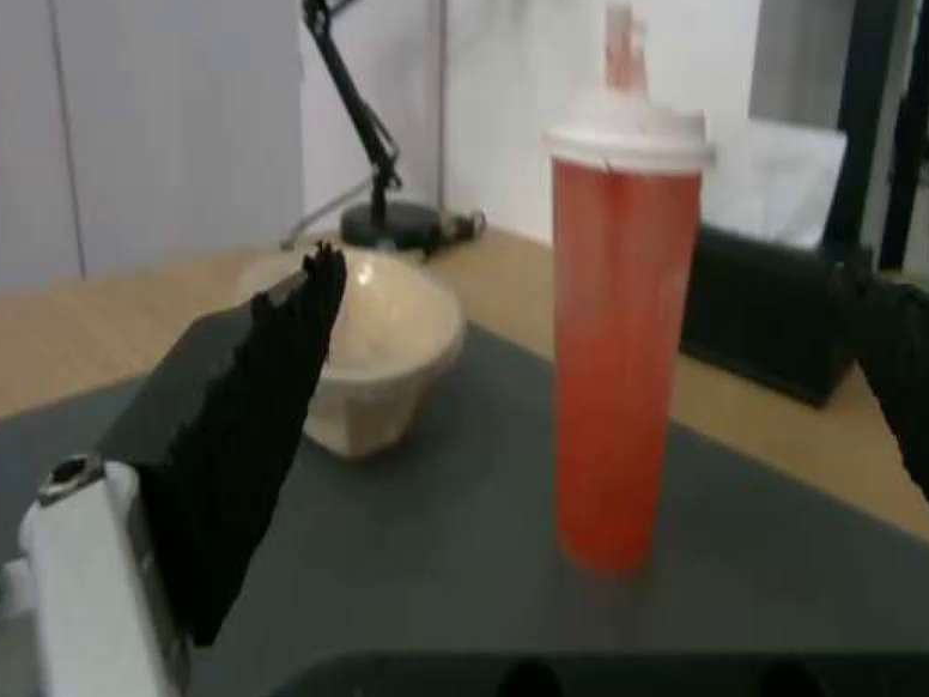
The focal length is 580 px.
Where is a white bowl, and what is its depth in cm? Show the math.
Pixel: (400, 329)
Endpoints: (368, 454), (410, 265)
Span in the image = √((410 - 368)² + (454 - 265)²) = 194 px
Physical span ≈ 14.5 cm
Depth = focal length × physical span / span in the image = 580 × 14.5 / 194 = 43.4 cm
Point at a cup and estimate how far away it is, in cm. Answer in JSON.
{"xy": [631, 159], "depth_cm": 26.3}
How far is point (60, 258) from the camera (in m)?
0.942
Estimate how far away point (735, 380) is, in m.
0.550
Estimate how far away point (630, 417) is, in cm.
29.7
